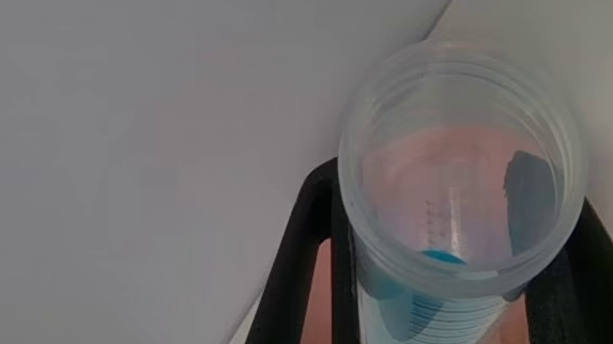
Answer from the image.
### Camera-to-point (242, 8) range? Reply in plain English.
Looking through the camera, point (242, 8) is about 32.6 cm away.

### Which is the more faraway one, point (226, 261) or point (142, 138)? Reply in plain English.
Comparing how far point (226, 261) and point (142, 138) are from the camera, the farther is point (226, 261).

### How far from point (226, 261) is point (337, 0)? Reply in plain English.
The estimated distance from point (226, 261) to point (337, 0) is 16.0 cm.

